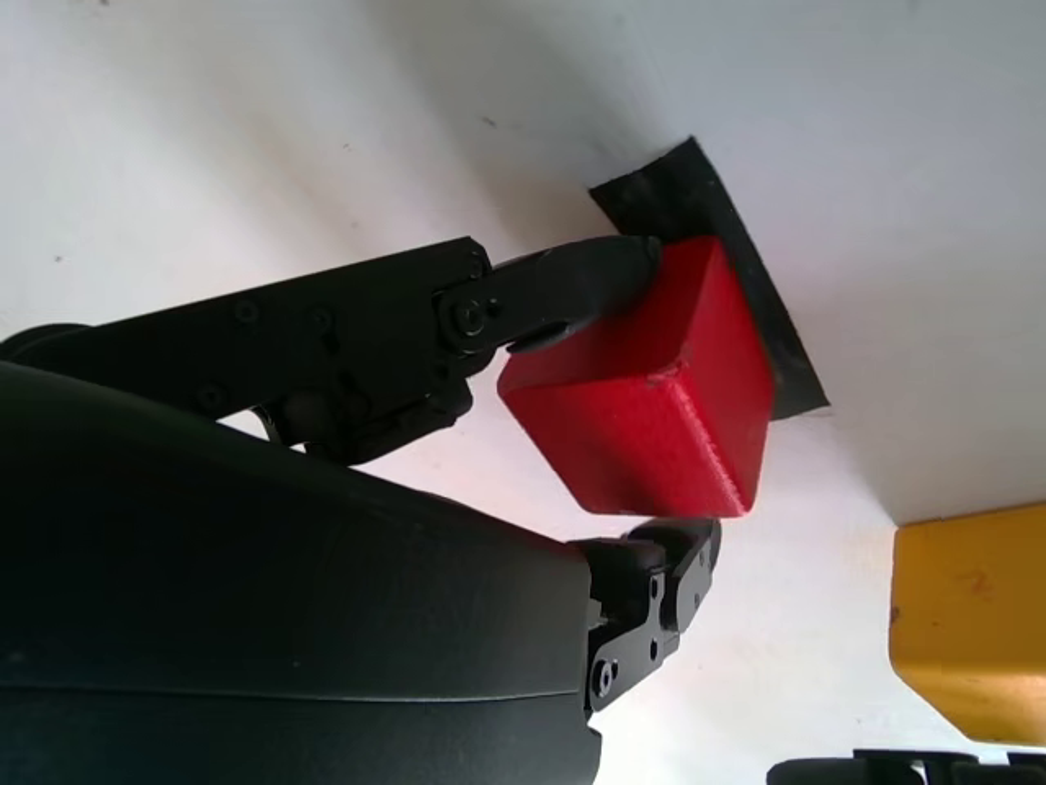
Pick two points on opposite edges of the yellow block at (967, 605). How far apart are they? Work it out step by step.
Real span ~ 6.1 cm
Opposite edges: (967, 517), (967, 735)
Apparent span = 735 - 517 = 218 px
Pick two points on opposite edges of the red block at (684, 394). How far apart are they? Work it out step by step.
Real span ~ 6.1 cm
Opposite edges: (563, 480), (760, 342)
Apparent span = sqrt((760 - 563)**2 + (480 - 342)**2) = 241 px
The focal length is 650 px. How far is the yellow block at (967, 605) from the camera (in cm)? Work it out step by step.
Depth = focal length * real span / apparent span = 650 * 6.1 / 218 = 18.2 cm
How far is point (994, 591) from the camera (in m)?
0.165
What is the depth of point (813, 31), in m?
0.115
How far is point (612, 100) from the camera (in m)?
0.138
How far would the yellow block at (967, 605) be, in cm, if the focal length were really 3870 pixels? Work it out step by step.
Depth = focal length * real span / apparent span = 3870 * 6.1 / 218 = 108.3 cm
